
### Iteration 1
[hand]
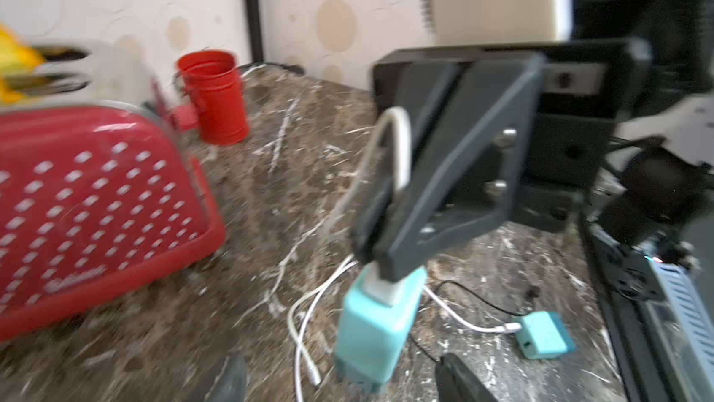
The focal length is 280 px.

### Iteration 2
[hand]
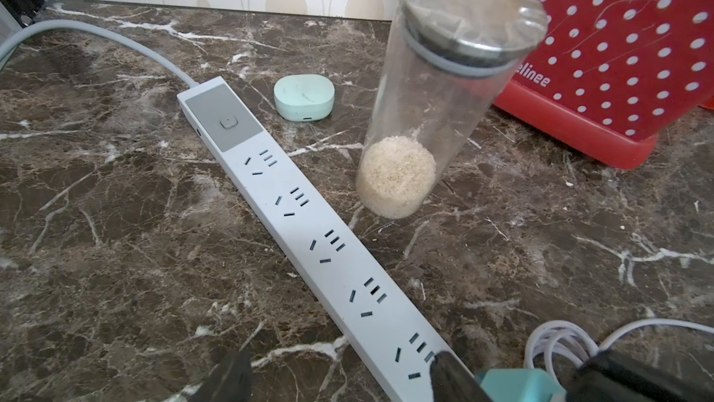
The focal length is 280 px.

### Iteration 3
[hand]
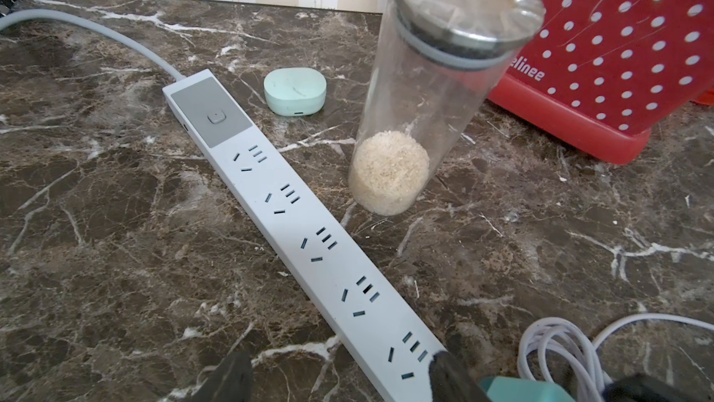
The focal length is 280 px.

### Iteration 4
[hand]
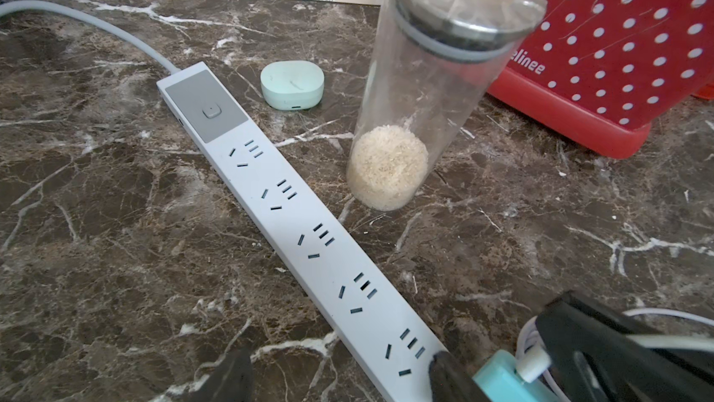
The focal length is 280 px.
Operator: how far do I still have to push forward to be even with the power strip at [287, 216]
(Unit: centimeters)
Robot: The forward distance from the fingertips along the gripper's pointing direction to the power strip at [287, 216] is 11.0 centimeters.
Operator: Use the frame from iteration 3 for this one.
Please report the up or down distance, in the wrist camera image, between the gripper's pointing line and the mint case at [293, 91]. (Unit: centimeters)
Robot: To line the gripper up with the mint case at [293, 91] in its own frame, it must move 5.8 centimeters up.
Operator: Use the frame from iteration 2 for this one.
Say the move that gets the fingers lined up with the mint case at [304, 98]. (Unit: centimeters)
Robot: Before approaching the mint case at [304, 98], the arm must first move 3.2 centimeters left and 5.1 centimeters up.
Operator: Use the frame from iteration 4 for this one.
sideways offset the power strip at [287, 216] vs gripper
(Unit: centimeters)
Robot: The left/right displacement of the power strip at [287, 216] relative to the tool tip is 3.6 centimeters left.
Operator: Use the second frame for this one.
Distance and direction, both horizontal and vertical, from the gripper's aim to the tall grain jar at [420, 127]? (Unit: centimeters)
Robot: Getting the TCP in line with the tall grain jar at [420, 127] takes 4.6 centimeters right and 5.3 centimeters up.
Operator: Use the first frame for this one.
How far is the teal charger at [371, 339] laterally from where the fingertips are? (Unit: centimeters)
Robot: The horizontal offset in the image from the tool tip to the teal charger at [371, 339] is 1.2 centimeters right.
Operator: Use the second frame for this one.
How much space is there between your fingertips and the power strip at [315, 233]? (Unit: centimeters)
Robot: Distance from the fingertips to the power strip at [315, 233]: 11.3 centimeters.
